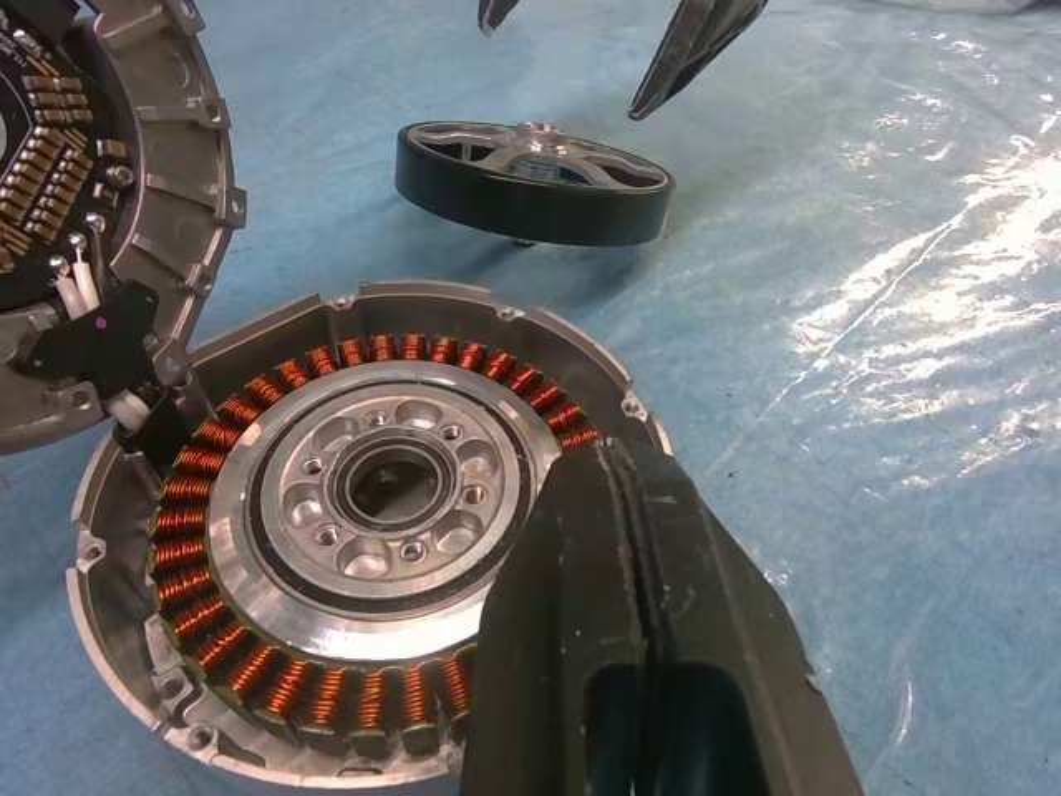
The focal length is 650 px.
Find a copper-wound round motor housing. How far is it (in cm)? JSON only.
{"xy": [307, 564], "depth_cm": 10.0}
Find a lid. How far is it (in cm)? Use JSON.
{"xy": [116, 153], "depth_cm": 10.8}
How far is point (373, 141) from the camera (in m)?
0.247
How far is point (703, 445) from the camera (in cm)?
16.3
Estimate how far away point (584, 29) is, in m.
0.342
